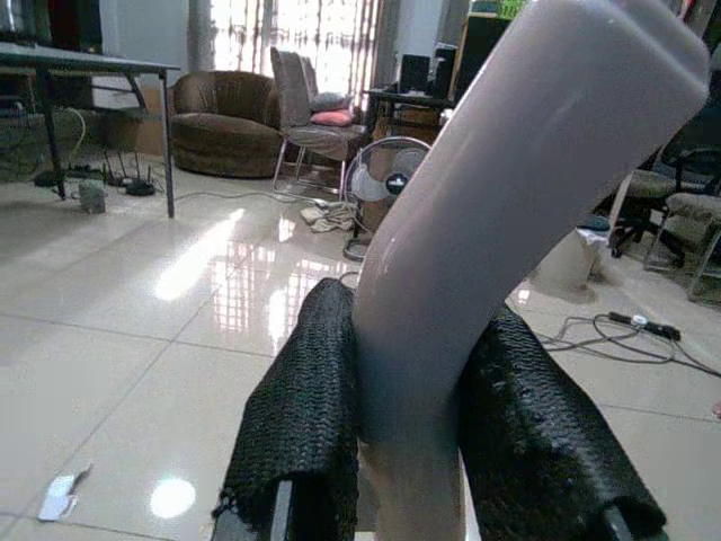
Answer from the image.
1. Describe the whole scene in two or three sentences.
A gripper with black textured pads holds a smooth, pale, bent object in the foreground. Behind it is a room with a shiny light tiled floor, a brown sofa, chairs, a fan and a table. Daylight comes through a curtained window at the back, and cables lie on the floor.
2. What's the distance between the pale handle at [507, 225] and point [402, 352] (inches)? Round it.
1 inch
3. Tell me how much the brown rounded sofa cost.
Can't tell from the photo.
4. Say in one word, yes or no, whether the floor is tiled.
Yes
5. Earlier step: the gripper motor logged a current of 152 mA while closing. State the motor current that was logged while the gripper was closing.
The logged motor current was 152 mA.
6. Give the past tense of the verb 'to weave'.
Wove
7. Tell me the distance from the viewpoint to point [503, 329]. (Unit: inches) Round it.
3 inches
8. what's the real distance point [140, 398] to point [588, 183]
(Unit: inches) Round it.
44 inches
